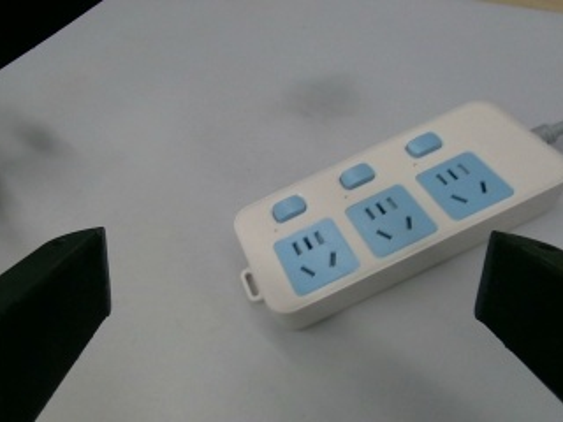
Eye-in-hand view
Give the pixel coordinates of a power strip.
(400, 215)
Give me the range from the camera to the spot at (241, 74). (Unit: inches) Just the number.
13.5
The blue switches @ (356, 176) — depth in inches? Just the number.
8.5
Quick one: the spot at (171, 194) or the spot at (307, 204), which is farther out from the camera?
spot at (171, 194)
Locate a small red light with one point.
not visible
